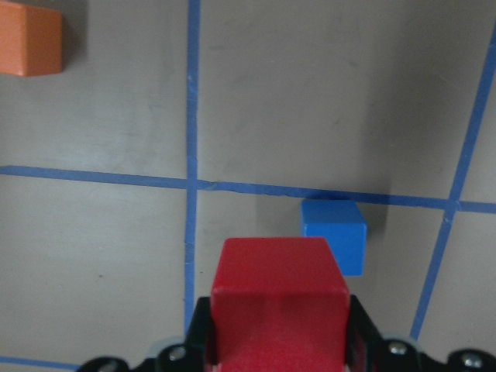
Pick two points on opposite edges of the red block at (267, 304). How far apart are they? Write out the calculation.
Real size: about 4.8 cm
Opposite edges: (211, 304), (349, 304)
Apparent size = 349 - 211 = 138 px
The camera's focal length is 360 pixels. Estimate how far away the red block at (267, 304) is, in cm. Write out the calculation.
Distance from the camera = focal length * real size / apparent size = 360 * 4.8 / 138 = 12.5 cm
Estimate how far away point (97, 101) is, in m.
0.310
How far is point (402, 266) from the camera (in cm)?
34.7
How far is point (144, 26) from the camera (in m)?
0.288
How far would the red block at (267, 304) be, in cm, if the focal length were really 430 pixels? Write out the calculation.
Distance from the camera = focal length * real size / apparent size = 430 * 4.8 / 138 = 15.0 cm
